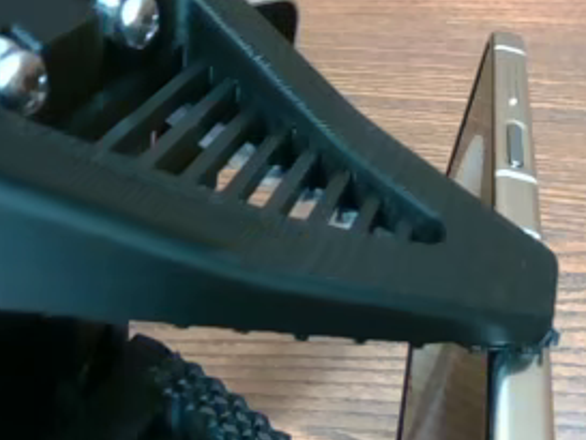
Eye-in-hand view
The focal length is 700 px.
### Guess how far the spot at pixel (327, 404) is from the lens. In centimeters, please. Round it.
30 centimeters

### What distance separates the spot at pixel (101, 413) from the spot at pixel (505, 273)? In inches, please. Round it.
4 inches

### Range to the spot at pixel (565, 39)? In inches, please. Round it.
17 inches

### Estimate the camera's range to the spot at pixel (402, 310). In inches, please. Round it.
3 inches

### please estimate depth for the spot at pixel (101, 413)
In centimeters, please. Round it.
15 centimeters

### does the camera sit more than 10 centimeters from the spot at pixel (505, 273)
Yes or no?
no

